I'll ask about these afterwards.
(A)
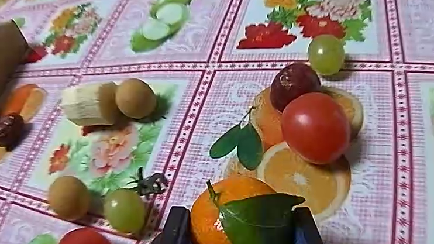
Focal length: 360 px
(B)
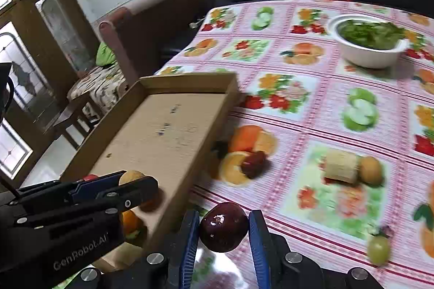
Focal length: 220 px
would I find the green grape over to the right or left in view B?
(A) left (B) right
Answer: B
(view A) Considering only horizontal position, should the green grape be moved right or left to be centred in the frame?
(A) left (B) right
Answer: B
